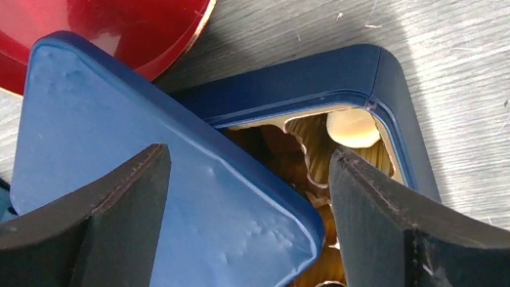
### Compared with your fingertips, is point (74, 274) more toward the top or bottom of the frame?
bottom

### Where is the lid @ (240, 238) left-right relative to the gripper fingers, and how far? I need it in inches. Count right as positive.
-0.2

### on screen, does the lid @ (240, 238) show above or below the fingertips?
below

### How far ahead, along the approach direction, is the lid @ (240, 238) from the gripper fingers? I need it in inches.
0.3

